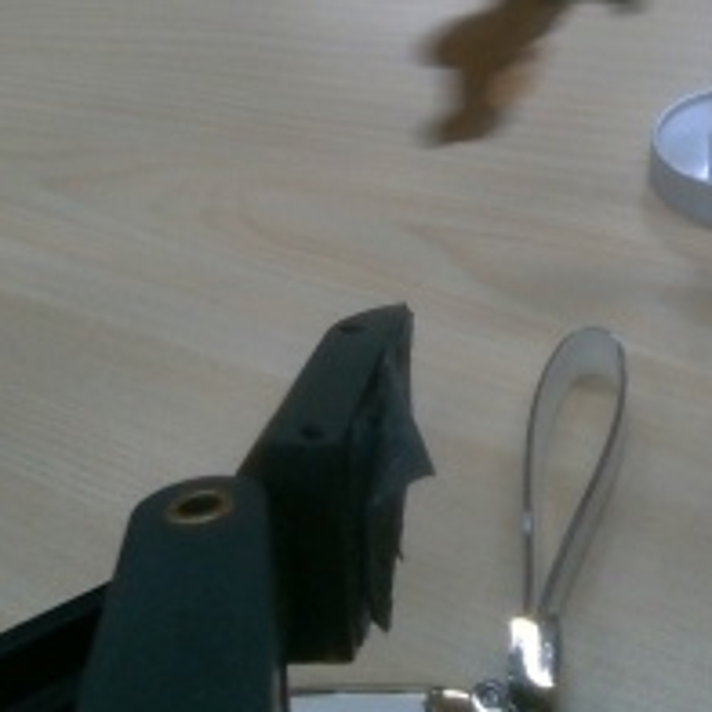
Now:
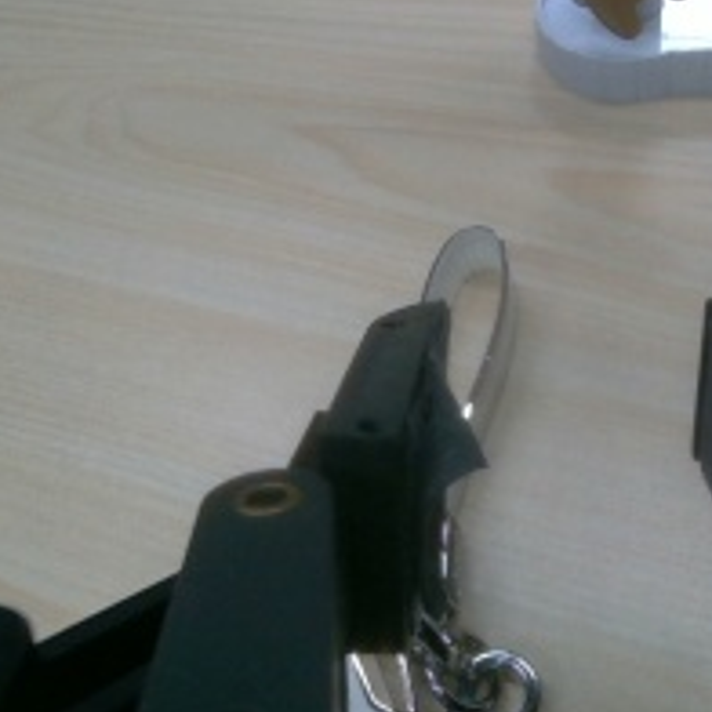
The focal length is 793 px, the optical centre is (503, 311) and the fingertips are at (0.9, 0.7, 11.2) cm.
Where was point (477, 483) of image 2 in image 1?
[580, 594]
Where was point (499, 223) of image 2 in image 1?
[612, 330]
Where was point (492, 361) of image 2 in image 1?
[603, 467]
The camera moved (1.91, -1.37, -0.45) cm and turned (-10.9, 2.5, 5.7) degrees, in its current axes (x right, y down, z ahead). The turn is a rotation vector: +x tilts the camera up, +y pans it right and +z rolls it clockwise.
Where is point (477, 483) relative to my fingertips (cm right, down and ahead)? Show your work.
Same point in image 1: (580, 594)
Lens distortion: small
With the camera's turn undone = (580, 594) rotated by (10.9, -2.5, -5.7) degrees = (561, 426)
Disparity in x = 561 - 477 = 84 px
Pixels from centre = 561 - 503 = 58 px
Depth = (focal length * move right - pixels from centre * move ahead) / disparity = (793 * 1.91 - 58 * (-0.45)) / 84 = (1514.63 - (-26.1)) / 84 = 1540.73 / 84 = 18.3 cm
Right of the camera = (x - centre x) * depth / focal length = (477 - 503) * 18.3 / 793 = -0.6 cm
Down from the camera = (y - centre y) * depth / focal length = (483 - 311) * 18.3 / 793 = 4.0 cm
From the fingertips = (right, down, depth) - fingertips = (-0.6, 4.0, 18.3) - (0.9, 0.7, 11.2) = (-1.5, 3.3, 7.1) cm
Would the fingertips close on that exact spot? no
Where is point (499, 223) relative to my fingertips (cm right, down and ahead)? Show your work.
Same point in image 1: (612, 330)
Lens distortion: small
With the camera's turn undone = (612, 330) rotated by (10.9, -2.5, -5.7) degrees = (572, 169)
Disparity in x = 572 - 499 = 73 px
Pixels from centre = 572 - 503 = 69 px
Depth = (focal length * move right - pixels from centre * move ahead) / disparity = (793 * 1.91 - 69 * (-0.45)) / 73 = (1514.63 - (-31.05)) / 73 = 1545.68 / 73 = 21.2 cm
Right of the camera = (x - centre x) * depth / focal length = (499 - 503) * 21.2 / 793 = -0.1 cm
Down from the camera = (y - centre y) * depth / focal length = (223 - 311) * 21.2 / 793 = -2.4 cm
From the fingertips = (right, down, depth) - fingertips = (-0.1, -2.4, 21.2) - (0.9, 0.7, 11.2) = (-1.0, -3.1, 10.0) cm
Would the fingertips close on that exact spot? no
